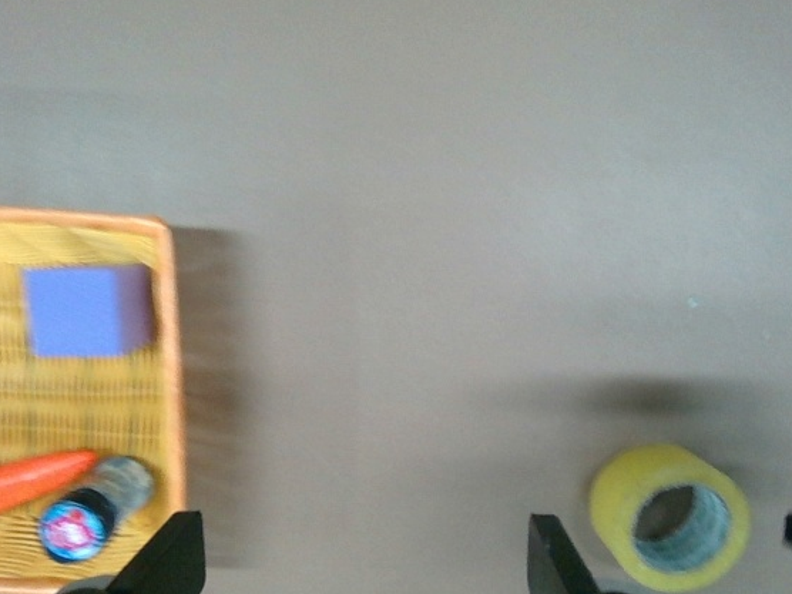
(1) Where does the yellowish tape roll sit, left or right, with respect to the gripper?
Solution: Right.
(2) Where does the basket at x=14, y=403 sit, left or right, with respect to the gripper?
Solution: Left.
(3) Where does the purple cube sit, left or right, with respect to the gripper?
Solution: Left.
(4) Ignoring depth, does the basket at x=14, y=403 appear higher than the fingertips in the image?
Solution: Yes.
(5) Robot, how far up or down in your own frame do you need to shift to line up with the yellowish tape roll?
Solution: Down 5.3 in.
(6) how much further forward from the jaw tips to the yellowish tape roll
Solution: 10.1 in.
